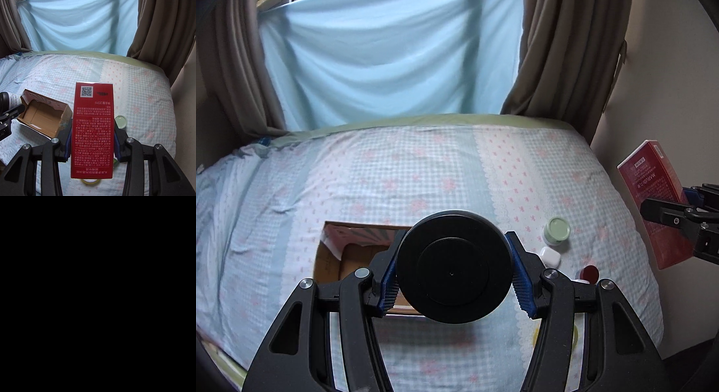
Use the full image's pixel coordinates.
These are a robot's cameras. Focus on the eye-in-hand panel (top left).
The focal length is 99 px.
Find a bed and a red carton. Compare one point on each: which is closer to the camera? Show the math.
Bed: at (148, 89), depth ≈ 54.4 cm
Red carton: at (92, 129), depth ≈ 8.6 cm
Comparison: 8.6 < 54.4
Closer: red carton
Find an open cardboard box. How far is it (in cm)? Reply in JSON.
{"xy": [43, 115], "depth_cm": 50.9}
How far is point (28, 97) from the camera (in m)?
0.527
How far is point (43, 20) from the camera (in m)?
0.751
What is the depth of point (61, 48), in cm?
105.2
